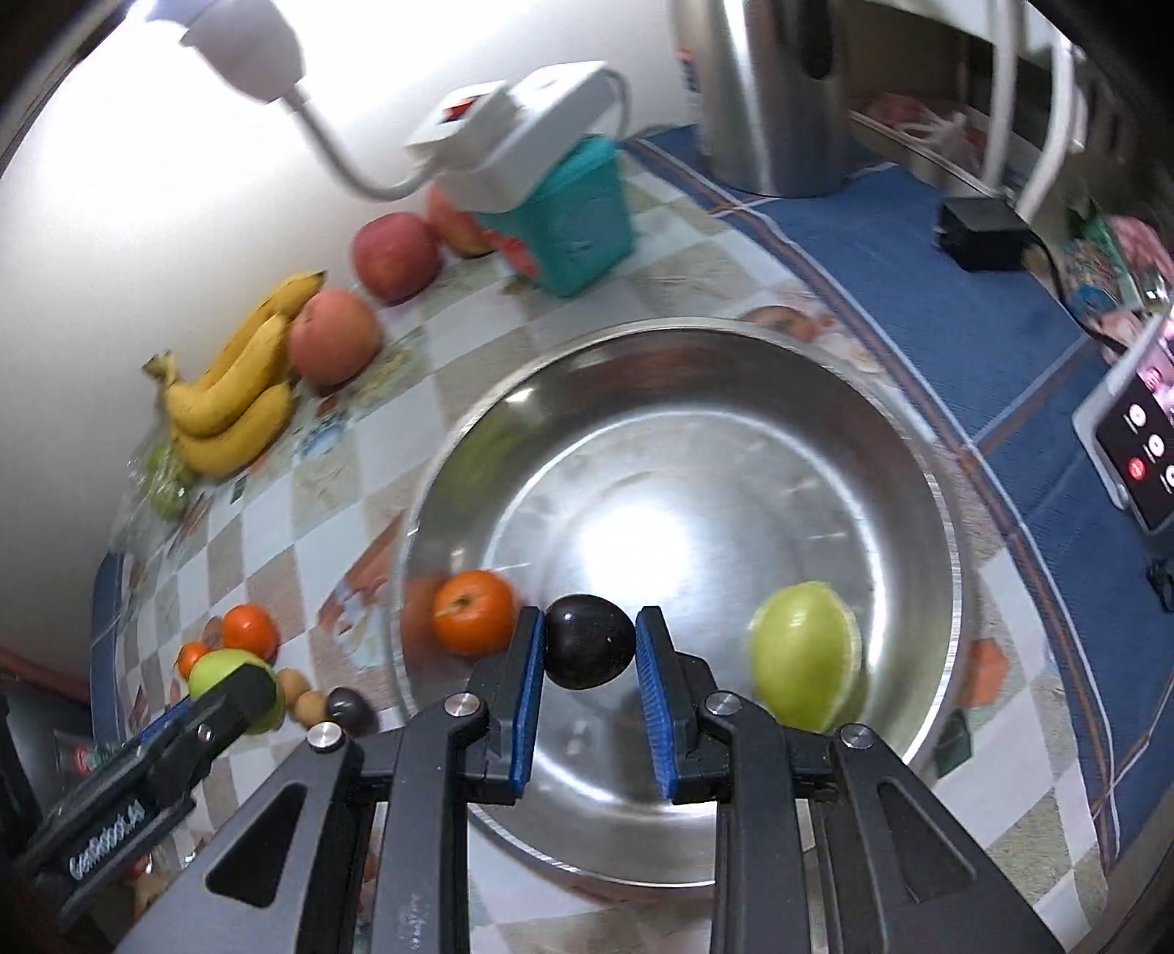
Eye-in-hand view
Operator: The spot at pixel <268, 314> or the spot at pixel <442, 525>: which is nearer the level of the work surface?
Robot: spot at pixel <442, 525>
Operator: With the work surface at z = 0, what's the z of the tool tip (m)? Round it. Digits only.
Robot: 0.06
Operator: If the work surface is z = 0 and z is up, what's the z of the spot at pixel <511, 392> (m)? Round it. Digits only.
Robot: 0.03
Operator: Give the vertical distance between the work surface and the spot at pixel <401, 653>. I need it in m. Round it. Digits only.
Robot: 0.03
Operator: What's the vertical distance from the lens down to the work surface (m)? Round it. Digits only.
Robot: 0.18
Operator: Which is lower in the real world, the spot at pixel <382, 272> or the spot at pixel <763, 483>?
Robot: spot at pixel <763, 483>
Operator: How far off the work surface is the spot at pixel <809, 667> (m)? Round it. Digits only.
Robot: 0.03
